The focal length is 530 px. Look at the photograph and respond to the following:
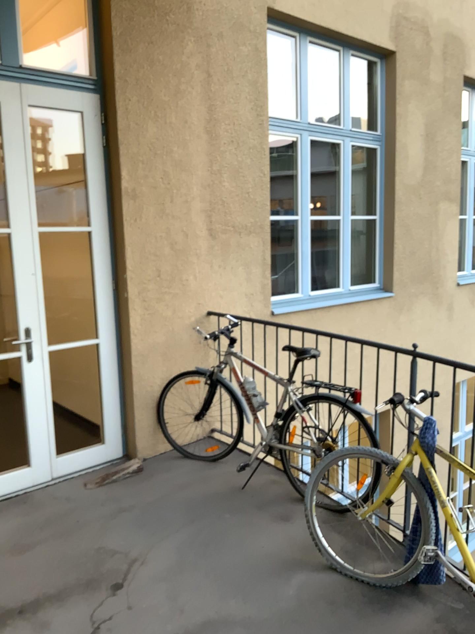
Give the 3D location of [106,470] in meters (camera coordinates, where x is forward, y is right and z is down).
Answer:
(3.71, -0.91, 1.12)

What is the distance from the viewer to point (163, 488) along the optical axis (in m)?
3.47

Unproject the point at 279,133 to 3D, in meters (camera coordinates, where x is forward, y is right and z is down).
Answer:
(4.80, 0.39, -1.59)

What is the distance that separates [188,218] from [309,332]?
56.1 inches

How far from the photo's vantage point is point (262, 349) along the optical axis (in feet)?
14.0

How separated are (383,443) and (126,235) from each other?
7.17 ft

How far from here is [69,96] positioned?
11.4 feet

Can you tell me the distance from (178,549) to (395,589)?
3.55ft

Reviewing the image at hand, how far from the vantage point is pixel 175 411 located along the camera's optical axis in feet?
13.3

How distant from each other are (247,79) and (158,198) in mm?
1272

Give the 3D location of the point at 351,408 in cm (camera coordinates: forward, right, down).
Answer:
(297, 64, 55)

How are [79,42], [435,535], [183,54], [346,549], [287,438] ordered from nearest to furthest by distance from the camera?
[435,535], [346,549], [287,438], [183,54], [79,42]

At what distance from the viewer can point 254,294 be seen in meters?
4.48

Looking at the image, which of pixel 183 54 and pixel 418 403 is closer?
pixel 418 403

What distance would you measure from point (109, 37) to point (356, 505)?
3202 mm

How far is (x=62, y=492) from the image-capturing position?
11.3 feet

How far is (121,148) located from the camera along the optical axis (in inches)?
142

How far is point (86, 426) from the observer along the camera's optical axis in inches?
169

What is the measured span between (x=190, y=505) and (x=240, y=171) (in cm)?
256

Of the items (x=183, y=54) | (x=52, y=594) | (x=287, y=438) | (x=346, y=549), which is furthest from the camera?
(x=183, y=54)

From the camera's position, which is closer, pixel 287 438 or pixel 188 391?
pixel 287 438

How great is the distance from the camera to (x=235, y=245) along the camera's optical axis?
4.34 meters

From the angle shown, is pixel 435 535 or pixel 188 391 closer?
pixel 435 535
